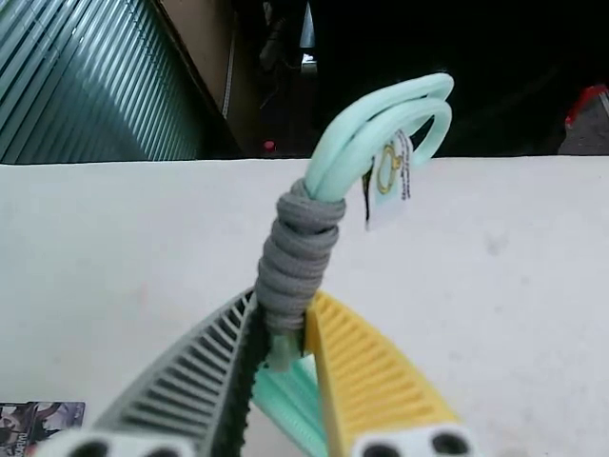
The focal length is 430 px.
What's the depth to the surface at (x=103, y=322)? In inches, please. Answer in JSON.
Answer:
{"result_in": 15.4}
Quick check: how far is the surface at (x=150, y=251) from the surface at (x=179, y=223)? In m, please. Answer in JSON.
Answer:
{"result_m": 0.039}
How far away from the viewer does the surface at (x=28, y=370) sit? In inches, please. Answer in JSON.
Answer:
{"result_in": 14.7}
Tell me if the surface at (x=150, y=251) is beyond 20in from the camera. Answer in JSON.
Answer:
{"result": false}
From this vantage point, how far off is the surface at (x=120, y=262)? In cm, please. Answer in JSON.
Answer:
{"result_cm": 42.1}
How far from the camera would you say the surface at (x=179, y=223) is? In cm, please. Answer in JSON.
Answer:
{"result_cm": 43.6}
